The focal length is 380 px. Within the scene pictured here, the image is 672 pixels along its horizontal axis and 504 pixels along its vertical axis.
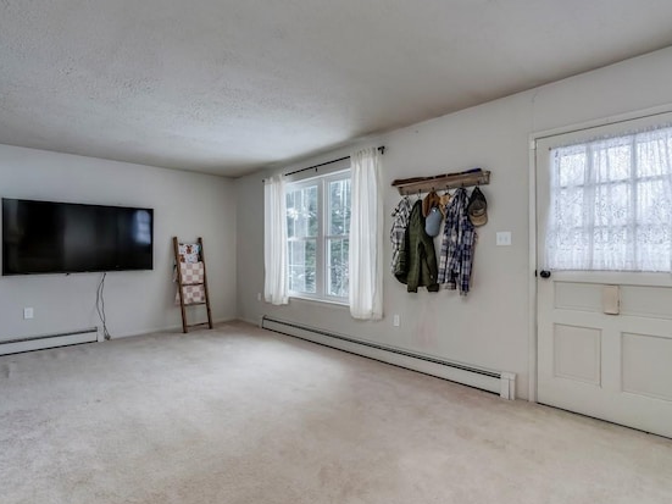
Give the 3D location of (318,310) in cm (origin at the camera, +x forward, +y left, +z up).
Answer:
(464, 21, -72)

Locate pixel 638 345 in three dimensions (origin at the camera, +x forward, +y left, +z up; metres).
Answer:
(2.35, -1.91, -0.59)

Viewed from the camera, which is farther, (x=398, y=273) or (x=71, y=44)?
(x=398, y=273)

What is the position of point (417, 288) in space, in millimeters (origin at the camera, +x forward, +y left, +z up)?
(3512, -766, -342)

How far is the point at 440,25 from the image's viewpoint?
1997 mm

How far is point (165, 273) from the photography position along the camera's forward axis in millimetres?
5445

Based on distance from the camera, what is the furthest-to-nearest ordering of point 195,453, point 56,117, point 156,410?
point 56,117 > point 156,410 > point 195,453

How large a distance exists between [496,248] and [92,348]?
4.56 metres

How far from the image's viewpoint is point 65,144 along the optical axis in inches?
167

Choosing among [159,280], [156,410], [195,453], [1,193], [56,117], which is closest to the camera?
[195,453]

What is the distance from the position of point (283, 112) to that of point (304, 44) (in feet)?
3.66

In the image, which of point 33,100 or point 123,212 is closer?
point 33,100

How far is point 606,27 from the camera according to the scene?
2.02m

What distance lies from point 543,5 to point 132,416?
3459mm

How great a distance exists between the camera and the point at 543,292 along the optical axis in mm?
2756

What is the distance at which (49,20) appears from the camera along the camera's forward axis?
1963mm

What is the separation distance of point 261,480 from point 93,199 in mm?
4388

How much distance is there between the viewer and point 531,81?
8.76ft

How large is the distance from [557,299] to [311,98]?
238 centimetres

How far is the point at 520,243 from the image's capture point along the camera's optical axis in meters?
2.88

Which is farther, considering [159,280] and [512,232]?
[159,280]

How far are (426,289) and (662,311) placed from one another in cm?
168

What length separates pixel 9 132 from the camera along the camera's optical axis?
381 centimetres
